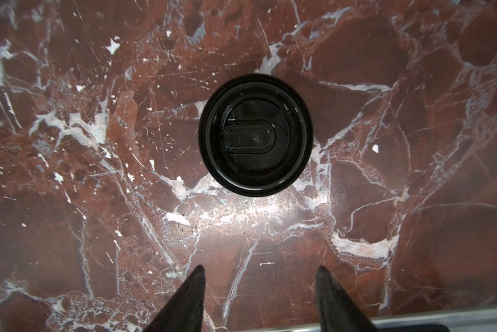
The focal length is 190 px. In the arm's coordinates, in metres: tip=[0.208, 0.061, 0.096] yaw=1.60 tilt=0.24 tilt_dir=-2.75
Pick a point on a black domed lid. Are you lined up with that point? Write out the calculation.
Black domed lid: pixel (255, 135)
Going straight down, the gripper lands at: (268, 198)
Gap right in the image ≈ -0.011 m
Gap up in the image ≈ 0.058 m
Image right, in the arm's axes = (cos(yaw), sin(yaw)) = (cos(1.60), sin(1.60)) = (-0.029, 1.000)
Image up, in the arm's axes = (-sin(yaw), cos(yaw)) = (-1.000, -0.029)
Move = gap right · image right + gap up · image up = -0.011 · (-0.029, 1.000) + 0.058 · (-1.000, -0.029) = (-0.058, -0.013) m
New position = tip + move = (0.208, 0.061) + (-0.058, -0.013) = (0.150, 0.048) m
Distance to move = √((-0.058)² + (-0.013)²) = 0.059 m
Lined up (within 0.02 m)? 0.059 ≥ 0.02, so no
